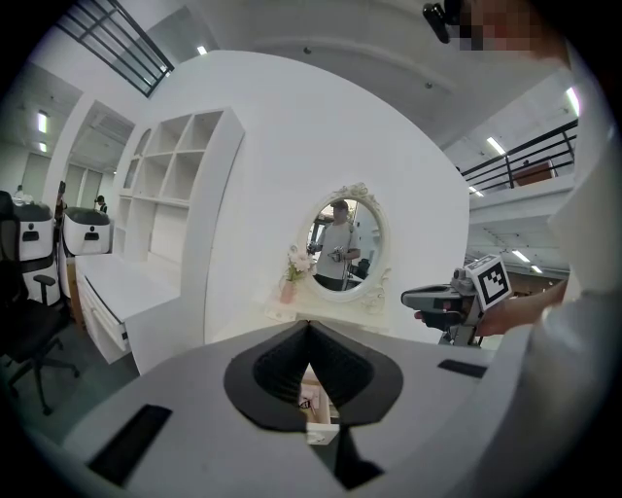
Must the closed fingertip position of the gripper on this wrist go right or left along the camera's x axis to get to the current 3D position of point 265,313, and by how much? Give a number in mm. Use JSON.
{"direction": "left", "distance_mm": 262}

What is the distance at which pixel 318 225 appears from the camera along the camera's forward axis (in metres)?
0.882

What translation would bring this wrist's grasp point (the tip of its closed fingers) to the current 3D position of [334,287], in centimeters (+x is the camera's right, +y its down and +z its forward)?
(13.9, 19.2, 80.9)

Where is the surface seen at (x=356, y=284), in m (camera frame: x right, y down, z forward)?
(0.286, 0.228, 0.915)

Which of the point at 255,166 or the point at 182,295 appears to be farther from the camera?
the point at 255,166

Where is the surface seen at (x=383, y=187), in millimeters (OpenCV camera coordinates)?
(464, -403, 860)

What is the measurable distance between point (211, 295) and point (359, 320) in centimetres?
101.5

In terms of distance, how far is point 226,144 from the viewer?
29.05 inches

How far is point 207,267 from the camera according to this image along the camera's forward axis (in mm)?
889

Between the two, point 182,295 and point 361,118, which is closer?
point 182,295

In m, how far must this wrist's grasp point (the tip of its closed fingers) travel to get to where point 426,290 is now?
0.261

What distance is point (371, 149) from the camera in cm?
85.5

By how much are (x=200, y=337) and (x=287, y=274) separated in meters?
0.915

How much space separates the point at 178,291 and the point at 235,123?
110.7 cm

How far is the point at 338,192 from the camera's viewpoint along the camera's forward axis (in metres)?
0.841

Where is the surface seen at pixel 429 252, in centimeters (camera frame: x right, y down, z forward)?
(81.3, 2.2, 86.4)

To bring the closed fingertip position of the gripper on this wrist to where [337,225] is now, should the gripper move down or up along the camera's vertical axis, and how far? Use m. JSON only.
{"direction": "up", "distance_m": 0.202}

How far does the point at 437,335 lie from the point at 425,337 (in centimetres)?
13.9

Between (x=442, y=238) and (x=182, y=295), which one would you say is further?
(x=442, y=238)

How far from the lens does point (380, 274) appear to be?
865 millimetres

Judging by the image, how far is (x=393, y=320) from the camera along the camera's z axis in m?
0.880

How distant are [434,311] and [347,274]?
0.707 m

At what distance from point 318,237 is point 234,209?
0.580m

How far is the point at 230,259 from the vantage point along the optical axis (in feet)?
2.943

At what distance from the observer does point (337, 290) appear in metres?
0.920
